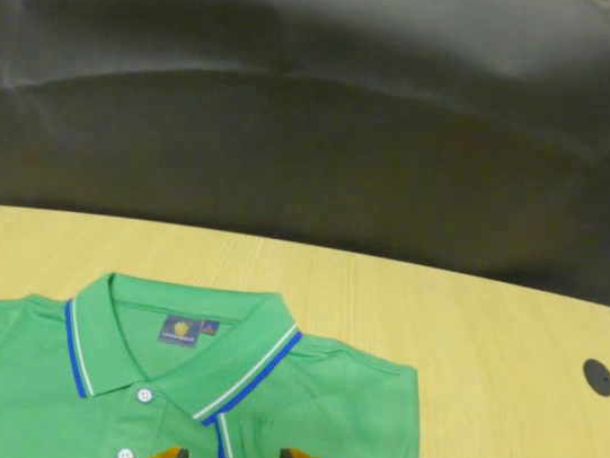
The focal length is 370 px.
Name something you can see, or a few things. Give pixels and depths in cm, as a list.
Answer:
- wooden table (507, 353): 28.2 cm

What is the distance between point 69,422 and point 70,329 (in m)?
0.085

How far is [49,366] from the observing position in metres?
0.180

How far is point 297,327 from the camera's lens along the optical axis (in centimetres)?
27.1

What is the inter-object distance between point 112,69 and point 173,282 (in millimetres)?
249

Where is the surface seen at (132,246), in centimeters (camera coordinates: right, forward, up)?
(-17.3, 33.5, -1.5)

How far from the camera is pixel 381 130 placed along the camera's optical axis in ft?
1.037

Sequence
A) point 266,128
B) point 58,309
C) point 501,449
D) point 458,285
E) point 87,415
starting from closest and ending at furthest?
1. point 87,415
2. point 501,449
3. point 58,309
4. point 266,128
5. point 458,285

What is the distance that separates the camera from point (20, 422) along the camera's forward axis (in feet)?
0.438

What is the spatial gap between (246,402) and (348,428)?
68 millimetres

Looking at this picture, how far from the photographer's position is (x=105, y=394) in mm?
174

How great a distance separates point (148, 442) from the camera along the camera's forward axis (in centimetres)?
15.3

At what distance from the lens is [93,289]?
0.250 metres

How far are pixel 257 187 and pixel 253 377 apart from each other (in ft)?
0.707

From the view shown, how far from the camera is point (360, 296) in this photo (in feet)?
1.056

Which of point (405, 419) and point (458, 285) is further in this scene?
point (458, 285)

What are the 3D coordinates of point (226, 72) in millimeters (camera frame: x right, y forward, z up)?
(-62, 294, 164)

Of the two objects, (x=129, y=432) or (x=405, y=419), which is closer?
(x=129, y=432)
